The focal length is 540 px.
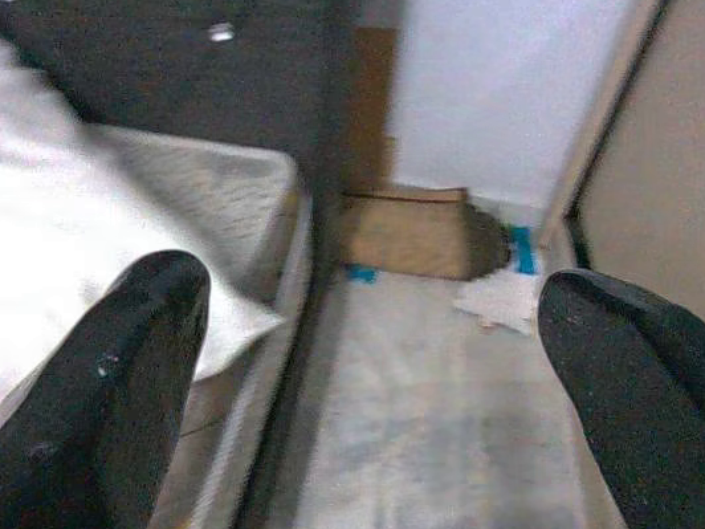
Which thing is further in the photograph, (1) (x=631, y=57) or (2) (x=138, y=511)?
(1) (x=631, y=57)

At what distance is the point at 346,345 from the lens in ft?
3.277

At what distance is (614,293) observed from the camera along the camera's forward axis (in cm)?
8.5

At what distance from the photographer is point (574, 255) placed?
1.060 meters

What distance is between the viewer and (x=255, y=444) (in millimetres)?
638

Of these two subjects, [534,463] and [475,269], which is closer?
[534,463]

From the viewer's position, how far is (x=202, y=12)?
2.013ft

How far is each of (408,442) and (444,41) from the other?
71.6 centimetres

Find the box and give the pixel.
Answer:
(406, 235)

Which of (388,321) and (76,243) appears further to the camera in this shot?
(388,321)

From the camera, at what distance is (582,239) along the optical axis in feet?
3.483

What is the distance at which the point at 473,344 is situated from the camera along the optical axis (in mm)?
1016

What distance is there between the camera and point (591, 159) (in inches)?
41.93

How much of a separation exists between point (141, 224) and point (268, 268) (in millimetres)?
215

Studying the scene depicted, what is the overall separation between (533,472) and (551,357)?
2.793 ft

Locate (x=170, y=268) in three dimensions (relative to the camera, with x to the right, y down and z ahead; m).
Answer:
(-0.031, 0.001, 0.090)

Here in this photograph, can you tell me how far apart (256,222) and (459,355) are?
1.713 ft

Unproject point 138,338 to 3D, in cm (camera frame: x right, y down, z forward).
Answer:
(-2.8, 1.0, 7.0)
